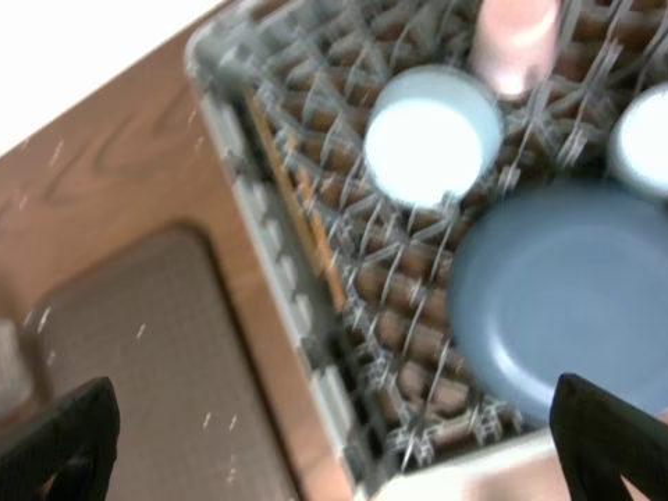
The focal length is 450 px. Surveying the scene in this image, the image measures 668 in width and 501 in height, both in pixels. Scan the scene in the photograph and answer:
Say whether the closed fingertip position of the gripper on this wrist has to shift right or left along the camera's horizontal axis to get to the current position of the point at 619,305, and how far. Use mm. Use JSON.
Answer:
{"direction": "right", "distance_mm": 195}

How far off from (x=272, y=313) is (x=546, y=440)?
292mm

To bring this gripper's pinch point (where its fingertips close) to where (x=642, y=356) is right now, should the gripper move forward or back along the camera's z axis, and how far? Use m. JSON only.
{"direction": "forward", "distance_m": 0.208}

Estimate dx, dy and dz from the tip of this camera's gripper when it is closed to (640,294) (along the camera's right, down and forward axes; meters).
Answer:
(0.207, -0.005, 0.206)

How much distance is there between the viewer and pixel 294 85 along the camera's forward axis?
516 millimetres

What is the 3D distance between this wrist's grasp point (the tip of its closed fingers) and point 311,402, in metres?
0.41

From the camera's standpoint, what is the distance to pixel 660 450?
65mm

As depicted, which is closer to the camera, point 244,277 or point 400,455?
point 400,455

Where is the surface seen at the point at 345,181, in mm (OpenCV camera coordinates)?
(13, -72, 473)

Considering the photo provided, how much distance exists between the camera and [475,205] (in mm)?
433

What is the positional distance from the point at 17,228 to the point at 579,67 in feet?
2.39

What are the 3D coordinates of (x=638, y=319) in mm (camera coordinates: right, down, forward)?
(206, 47, 302)

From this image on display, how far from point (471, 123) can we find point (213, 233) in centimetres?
32.2

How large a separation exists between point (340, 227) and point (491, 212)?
0.525 feet

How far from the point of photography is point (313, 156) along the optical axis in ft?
1.63

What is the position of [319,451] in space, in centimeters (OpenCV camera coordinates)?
(-1.5, 21.1, 47.3)

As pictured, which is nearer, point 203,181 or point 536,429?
point 536,429

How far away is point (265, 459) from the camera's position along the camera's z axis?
0.49m

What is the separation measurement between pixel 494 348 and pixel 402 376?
12.7 cm

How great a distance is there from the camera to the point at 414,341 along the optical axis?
0.45m

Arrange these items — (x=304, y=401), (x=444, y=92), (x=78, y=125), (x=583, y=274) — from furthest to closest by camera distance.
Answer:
(x=78, y=125)
(x=304, y=401)
(x=444, y=92)
(x=583, y=274)

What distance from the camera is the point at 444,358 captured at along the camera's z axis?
0.43m

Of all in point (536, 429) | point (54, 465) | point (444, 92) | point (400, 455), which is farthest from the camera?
point (400, 455)

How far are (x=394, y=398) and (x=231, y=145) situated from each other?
0.961 ft

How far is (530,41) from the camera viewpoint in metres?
0.35

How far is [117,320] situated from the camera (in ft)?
1.86

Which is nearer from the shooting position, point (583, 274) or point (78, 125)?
point (583, 274)
